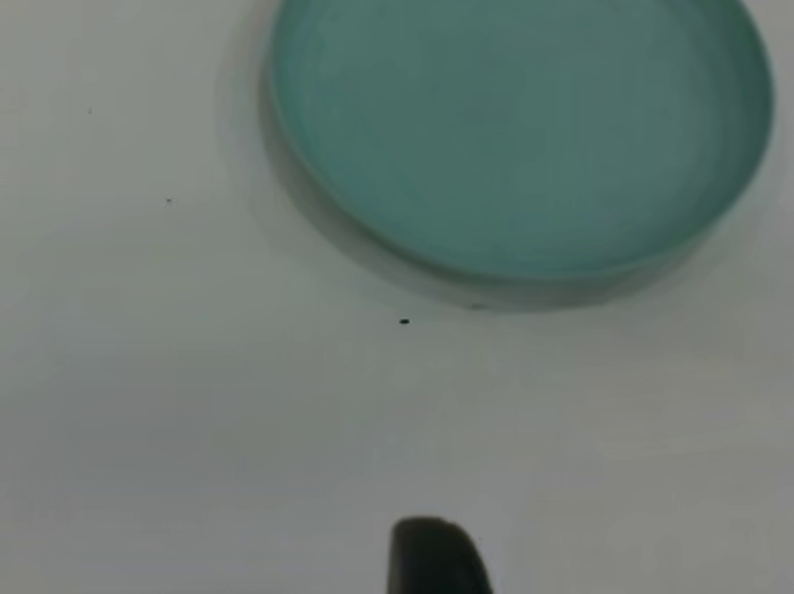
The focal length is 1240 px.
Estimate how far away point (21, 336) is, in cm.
46.3
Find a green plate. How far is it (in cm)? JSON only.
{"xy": [522, 80], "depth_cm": 51.9}
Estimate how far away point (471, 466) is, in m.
0.443
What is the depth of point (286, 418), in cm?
45.0
